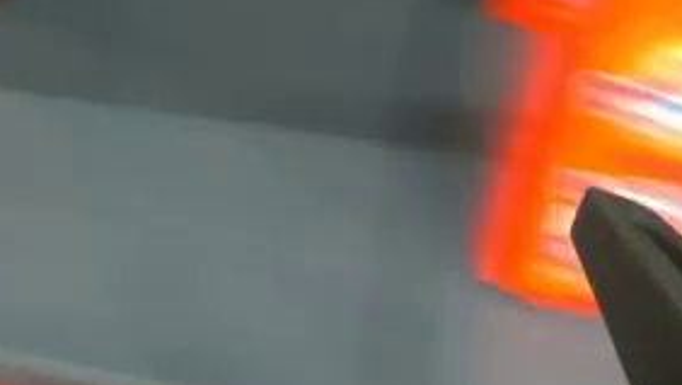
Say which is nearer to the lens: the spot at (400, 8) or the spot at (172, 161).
The spot at (172, 161) is nearer the lens.
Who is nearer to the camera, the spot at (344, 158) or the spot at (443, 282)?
Closer: the spot at (443, 282)
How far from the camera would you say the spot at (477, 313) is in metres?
Roughly 0.248 m.
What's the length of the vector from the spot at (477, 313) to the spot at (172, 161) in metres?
0.123 m or so.
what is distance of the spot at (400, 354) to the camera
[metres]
0.231 m from the camera.
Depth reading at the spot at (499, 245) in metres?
0.252 m from the camera.
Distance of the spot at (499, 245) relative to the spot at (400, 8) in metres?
Estimated: 0.192 m.
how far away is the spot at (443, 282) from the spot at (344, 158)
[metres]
It's about 0.070 m.
